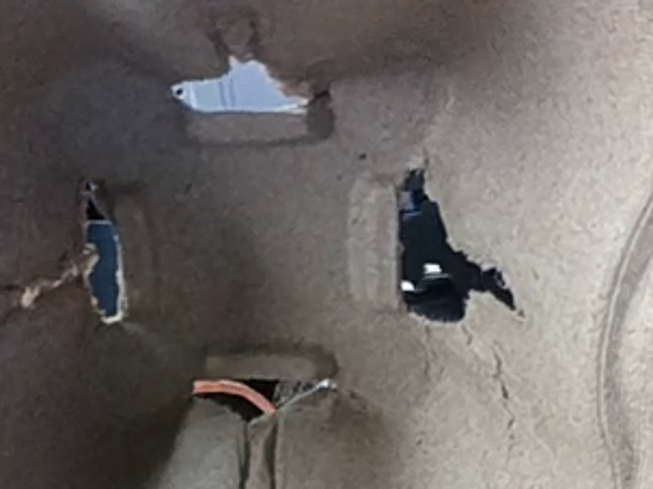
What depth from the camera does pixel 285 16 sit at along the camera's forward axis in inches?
2.85

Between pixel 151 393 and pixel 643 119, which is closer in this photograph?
pixel 643 119

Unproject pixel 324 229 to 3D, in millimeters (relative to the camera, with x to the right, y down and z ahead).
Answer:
(0, -2, 107)

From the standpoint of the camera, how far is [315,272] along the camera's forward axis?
0.360 feet

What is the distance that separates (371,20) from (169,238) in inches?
1.87

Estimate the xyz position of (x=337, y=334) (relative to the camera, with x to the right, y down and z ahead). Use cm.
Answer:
(0.2, 1.4, 11.1)

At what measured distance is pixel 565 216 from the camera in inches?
3.03

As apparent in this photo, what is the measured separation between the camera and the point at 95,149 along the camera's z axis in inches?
3.68

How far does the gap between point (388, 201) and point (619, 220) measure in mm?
41

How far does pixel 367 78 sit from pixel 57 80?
3.8 centimetres

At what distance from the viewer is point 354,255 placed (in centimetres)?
10.8

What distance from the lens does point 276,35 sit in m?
0.08

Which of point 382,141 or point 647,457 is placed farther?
point 382,141

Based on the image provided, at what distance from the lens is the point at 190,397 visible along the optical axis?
0.11m

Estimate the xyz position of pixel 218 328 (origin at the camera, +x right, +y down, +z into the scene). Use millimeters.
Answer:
(-17, 13, 113)

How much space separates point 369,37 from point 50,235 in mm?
46

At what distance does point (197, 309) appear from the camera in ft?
0.36

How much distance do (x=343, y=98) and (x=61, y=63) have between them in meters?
0.04

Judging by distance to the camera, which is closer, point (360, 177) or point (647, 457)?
point (647, 457)

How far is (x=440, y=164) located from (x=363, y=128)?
0.45 inches

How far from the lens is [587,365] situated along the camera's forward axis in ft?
0.24
